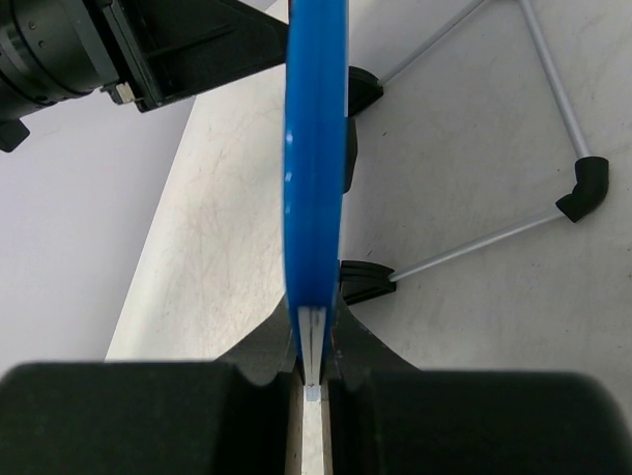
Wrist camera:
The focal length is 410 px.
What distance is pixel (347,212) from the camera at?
278mm
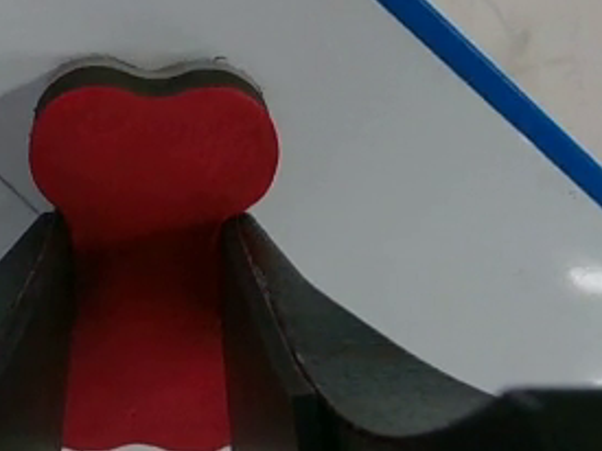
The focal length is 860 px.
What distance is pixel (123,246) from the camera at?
140mm
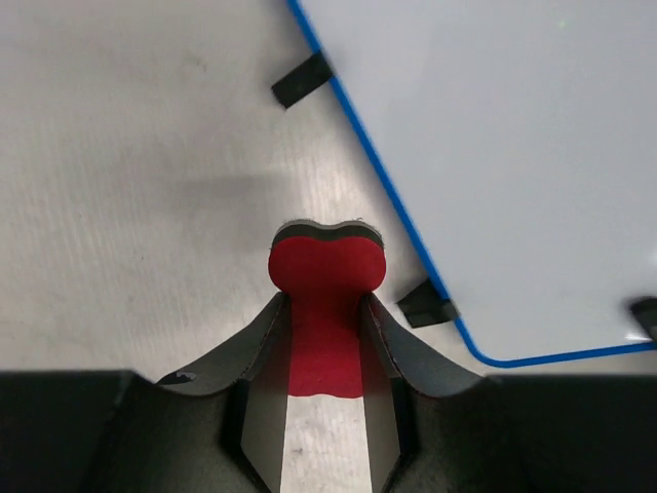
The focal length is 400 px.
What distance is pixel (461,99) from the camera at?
177mm
